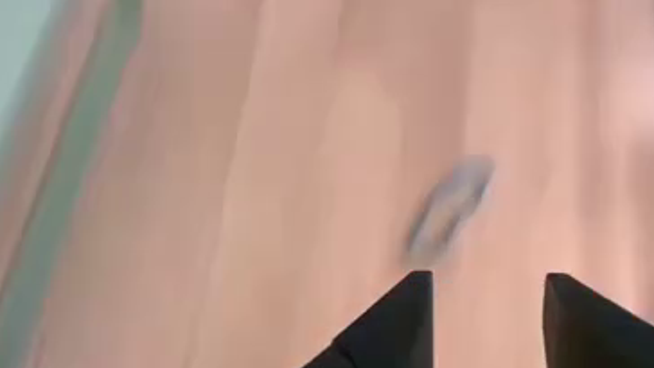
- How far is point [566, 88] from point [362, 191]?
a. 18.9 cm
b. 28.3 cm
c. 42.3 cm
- a. 18.9 cm
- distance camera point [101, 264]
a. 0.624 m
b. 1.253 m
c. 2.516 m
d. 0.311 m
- d. 0.311 m
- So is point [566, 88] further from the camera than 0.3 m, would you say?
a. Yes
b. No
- a. Yes
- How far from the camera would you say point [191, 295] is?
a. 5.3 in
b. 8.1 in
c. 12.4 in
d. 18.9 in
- c. 12.4 in
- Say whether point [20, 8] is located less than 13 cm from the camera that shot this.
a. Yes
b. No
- b. No
